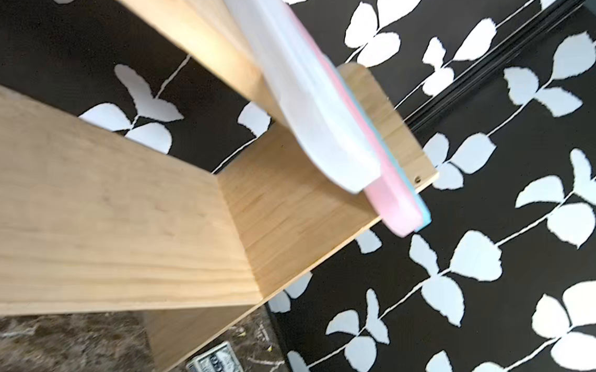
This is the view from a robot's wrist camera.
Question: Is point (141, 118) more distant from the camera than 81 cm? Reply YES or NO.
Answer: NO

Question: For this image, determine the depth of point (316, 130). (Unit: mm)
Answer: 169 mm

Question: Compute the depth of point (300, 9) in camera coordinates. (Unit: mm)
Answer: 542 mm

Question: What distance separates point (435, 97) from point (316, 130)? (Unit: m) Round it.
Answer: 0.75 m

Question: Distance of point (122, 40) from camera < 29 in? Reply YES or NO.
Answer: YES

